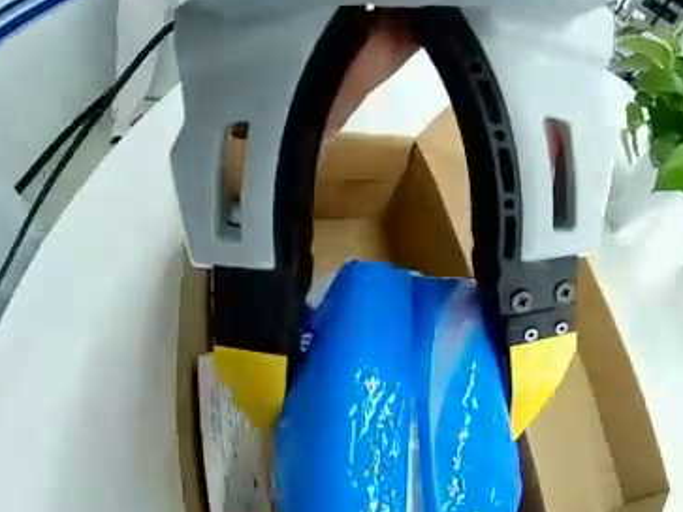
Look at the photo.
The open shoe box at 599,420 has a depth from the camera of nine inches.
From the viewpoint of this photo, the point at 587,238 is three inches away.
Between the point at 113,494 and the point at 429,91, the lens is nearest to the point at 113,494.
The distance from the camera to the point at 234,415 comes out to seven inches.
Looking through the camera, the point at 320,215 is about thirteen inches away.
